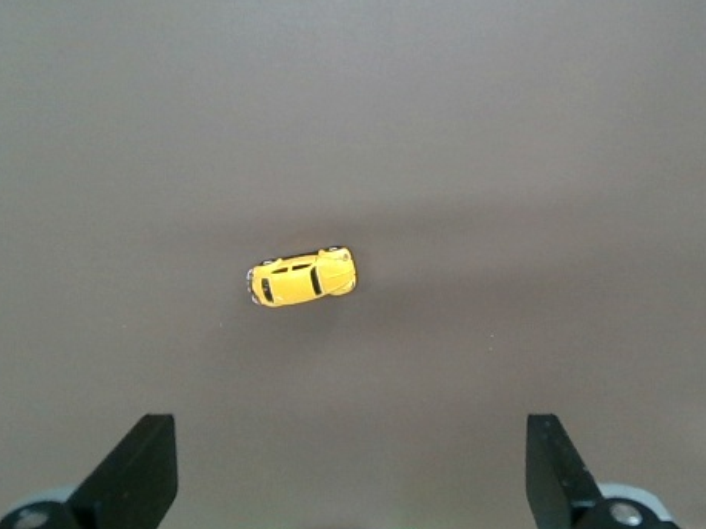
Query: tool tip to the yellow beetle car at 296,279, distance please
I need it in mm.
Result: 440
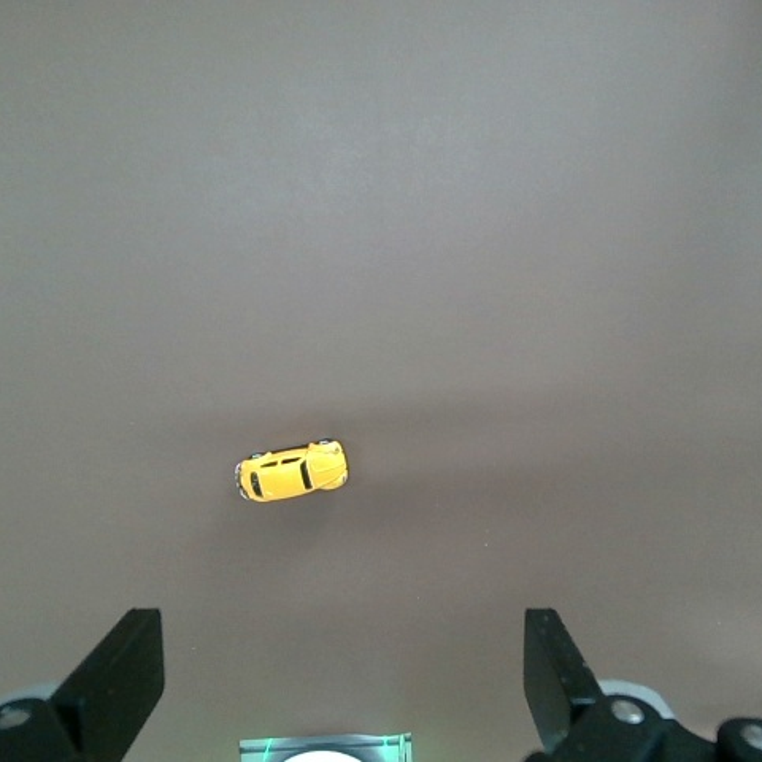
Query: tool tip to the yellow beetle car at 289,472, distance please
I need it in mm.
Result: 443
